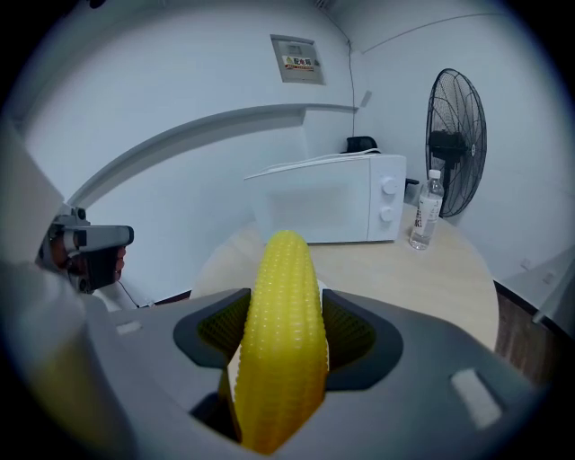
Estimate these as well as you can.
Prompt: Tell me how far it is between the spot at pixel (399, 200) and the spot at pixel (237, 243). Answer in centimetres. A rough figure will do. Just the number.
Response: 61

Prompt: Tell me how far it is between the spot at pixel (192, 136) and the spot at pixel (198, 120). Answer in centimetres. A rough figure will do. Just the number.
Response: 16

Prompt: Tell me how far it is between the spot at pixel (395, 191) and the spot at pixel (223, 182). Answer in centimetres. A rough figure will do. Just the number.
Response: 115

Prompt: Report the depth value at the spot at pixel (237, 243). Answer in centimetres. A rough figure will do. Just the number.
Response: 59

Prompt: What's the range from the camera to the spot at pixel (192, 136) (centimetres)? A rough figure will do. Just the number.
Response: 82

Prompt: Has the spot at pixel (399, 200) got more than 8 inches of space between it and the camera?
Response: Yes.

